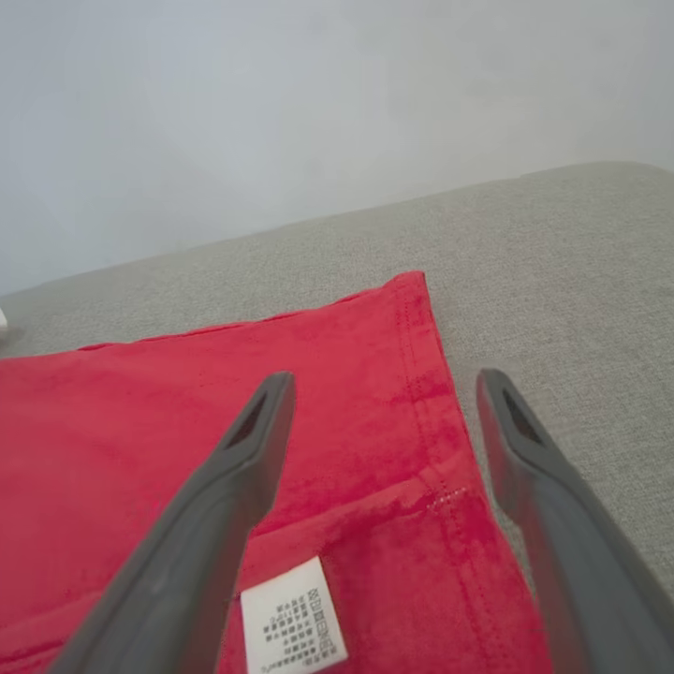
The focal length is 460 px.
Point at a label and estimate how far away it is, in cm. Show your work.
Position in the image: (292, 623)
Edge pixels: (245, 633), (335, 608)
Span in the image = √((335 - 245)² + (633 - 608)²) = 93 px
True span ≈ 2.5 cm
Distance = focal length · true span / span in the image = 460 · 2.5 / 93 = 12.4 cm
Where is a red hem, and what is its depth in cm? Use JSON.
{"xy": [439, 439], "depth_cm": 16.9}
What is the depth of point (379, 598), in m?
0.13
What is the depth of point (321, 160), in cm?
55.2
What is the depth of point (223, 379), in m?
0.22
